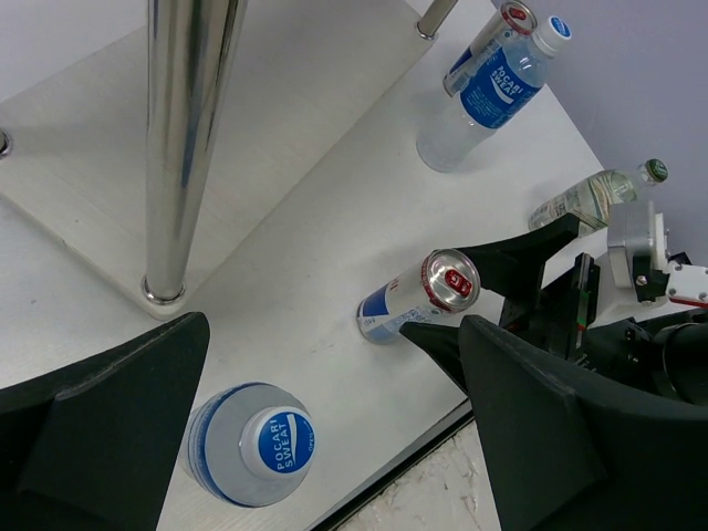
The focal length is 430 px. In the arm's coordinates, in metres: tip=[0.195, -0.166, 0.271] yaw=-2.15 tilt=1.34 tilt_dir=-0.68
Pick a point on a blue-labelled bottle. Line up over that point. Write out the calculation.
Blue-labelled bottle: pixel (249, 443)
Where the gripper would land: (264, 376)
Offset right in the image ≈ -0.013 m
Offset up in the image ≈ -0.037 m
Image right, in the arm's axes = (cos(yaw), sin(yaw)) = (cos(-2.15), sin(-2.15)) = (-0.547, -0.837)
Image up, in the arm's axes = (-sin(yaw), cos(yaw)) = (0.837, -0.547)
Move = offset right * image right + offset up * image up = -0.013 * (-0.547, -0.837) + (-0.037) * (0.837, -0.547) = (-0.024, 0.031) m
Goal = tip + move = (0.195, -0.166) + (-0.024, 0.031) = (0.171, -0.135) m
Distance to move = sqrt((-0.024)^2 + 0.031^2) = 0.039 m
Lined up to begin with (within 0.02 m)? 0.039 >= 0.02, so no
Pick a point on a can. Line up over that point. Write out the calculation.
Can: pixel (438, 288)
Where the gripper would land: (264, 376)
Offset right in the image ≈ 0.132 m
Offset up in the image ≈ 0.081 m
Image right, in the arm's axes = (cos(yaw), sin(yaw)) = (cos(-2.15), sin(-2.15)) = (-0.547, -0.837)
Image up, in the arm's axes = (-sin(yaw), cos(yaw)) = (0.837, -0.547)
Move = offset right * image right + offset up * image up = 0.132 * (-0.547, -0.837) + 0.081 * (0.837, -0.547) = (-0.004, -0.155) m
Goal = tip + move = (0.195, -0.166) + (-0.004, -0.155) = (0.191, -0.321) m
Distance to move = sqrt((-0.004)^2 + (-0.155)^2) = 0.155 m
Lined up to begin with (within 0.02 m)? 0.155 >= 0.02, so no
